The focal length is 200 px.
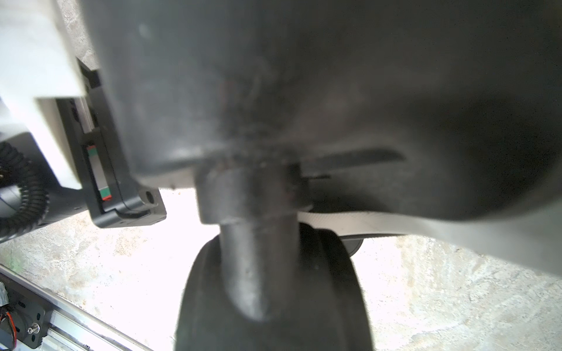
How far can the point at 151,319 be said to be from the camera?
0.283 m

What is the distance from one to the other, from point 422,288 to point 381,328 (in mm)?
63

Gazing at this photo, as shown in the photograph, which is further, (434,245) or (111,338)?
(111,338)

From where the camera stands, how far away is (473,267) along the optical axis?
208mm

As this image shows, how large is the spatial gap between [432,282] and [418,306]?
31 mm

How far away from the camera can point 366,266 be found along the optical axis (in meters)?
0.228

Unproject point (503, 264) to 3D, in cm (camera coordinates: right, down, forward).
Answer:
(24.1, 7.3, 20.4)

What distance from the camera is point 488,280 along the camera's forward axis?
20.6 cm

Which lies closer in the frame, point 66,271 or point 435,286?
point 435,286

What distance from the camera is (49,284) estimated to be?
31.6 cm

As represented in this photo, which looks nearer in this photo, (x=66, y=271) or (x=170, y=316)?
(x=170, y=316)

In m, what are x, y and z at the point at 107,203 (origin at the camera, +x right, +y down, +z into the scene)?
(-0.091, 0.007, 0.109)

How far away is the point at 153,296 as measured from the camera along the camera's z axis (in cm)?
28.1

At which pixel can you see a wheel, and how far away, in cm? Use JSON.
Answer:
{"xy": [274, 289], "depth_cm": 3.9}

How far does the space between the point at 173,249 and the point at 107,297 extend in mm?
136

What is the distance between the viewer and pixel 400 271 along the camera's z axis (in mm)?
221

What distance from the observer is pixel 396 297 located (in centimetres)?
22.3
